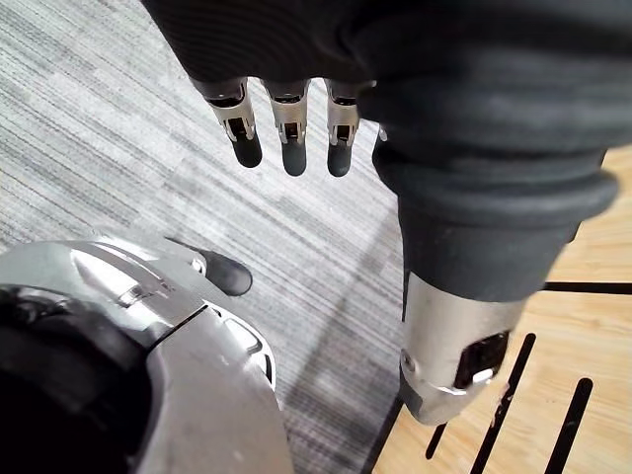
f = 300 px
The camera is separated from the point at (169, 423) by 118 millimetres.
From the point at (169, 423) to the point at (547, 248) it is 140 millimetres.
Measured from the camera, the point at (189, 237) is 560 millimetres away.
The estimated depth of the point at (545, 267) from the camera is 64 millimetres.
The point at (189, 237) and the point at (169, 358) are 460 millimetres apart.
